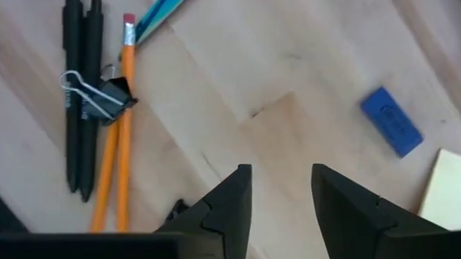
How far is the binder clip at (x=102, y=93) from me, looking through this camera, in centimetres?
17.5
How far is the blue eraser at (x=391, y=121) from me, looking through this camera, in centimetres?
18.7
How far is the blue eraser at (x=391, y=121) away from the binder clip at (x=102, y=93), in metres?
0.195
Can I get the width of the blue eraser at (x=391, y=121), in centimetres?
2.1
